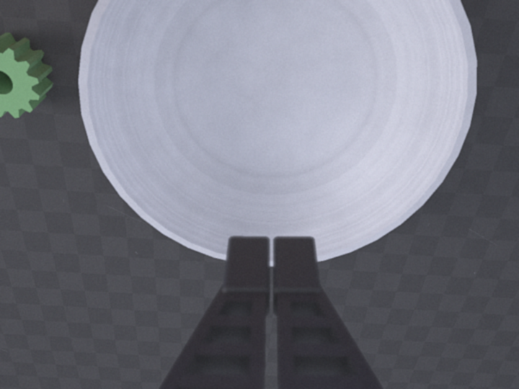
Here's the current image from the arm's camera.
Q: Point (334, 220) and the gear at pixel (22, 75): which of them is farther from the lens?
A: point (334, 220)
Q: I need to know which of point (263, 239) and point (279, 173) is farther from the camera.
A: point (279, 173)
Q: depth of the bowl at pixel (277, 114)
Report lengths in m. A rough figure will do.
A: 0.21
Q: Compare the depth of point (486, 249) and point (410, 210). Which is farther?
A: point (486, 249)
Q: Less than 0.1 m from the camera: is that where point (471, 213) is? Answer yes or no.
A: No
Q: i need the depth for point (311, 136)
Report lengths in m. A rough figure will do.
A: 0.21
